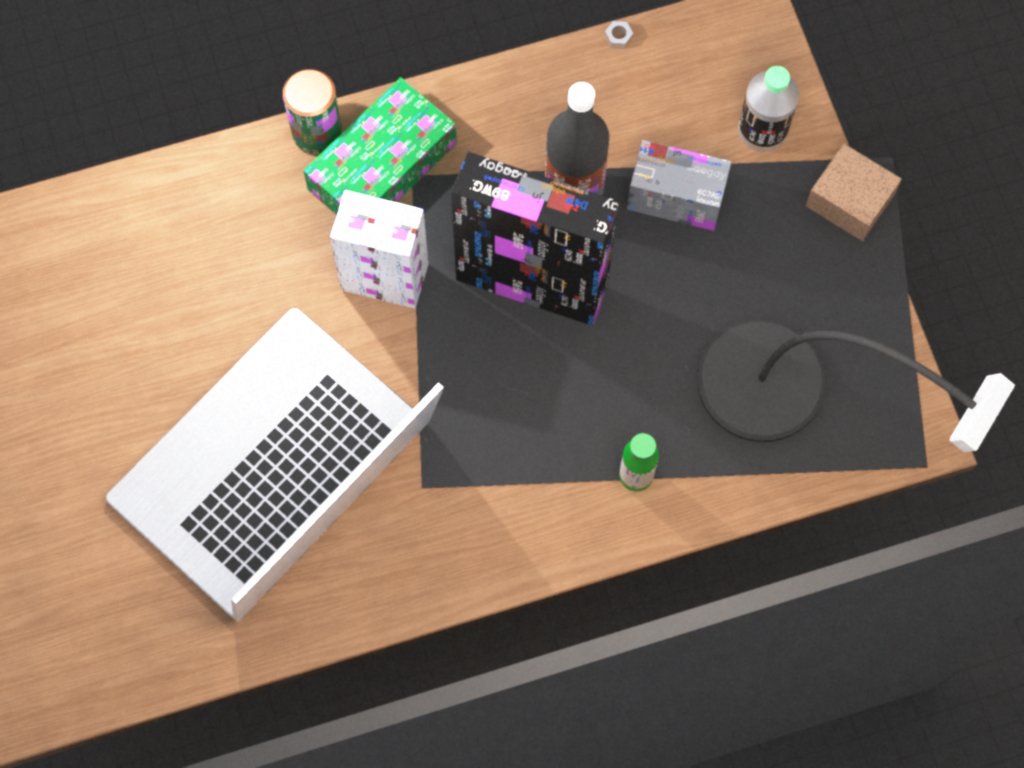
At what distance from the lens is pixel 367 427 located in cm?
253.1

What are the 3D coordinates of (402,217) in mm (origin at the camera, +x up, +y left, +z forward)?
(200, 132, 2440)

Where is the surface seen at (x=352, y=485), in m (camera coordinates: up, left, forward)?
(-0.116, 0.182, 2.321)

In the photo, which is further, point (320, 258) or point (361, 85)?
point (361, 85)

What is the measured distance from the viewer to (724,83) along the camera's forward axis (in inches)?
106.21

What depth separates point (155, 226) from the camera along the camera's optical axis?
2.630 meters

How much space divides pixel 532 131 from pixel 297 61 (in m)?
0.856

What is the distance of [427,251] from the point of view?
2619 mm

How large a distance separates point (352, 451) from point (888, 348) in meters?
0.684

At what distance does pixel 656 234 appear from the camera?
2.628 metres

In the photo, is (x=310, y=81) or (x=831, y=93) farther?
(x=831, y=93)

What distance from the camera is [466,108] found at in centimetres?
268.5

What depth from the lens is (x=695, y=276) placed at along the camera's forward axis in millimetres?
2610

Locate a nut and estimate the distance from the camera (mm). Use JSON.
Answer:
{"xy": [618, 28], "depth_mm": 2713}

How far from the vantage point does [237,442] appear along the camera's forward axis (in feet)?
8.283

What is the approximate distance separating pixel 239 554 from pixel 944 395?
903mm

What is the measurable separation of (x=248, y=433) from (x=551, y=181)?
1.673 feet
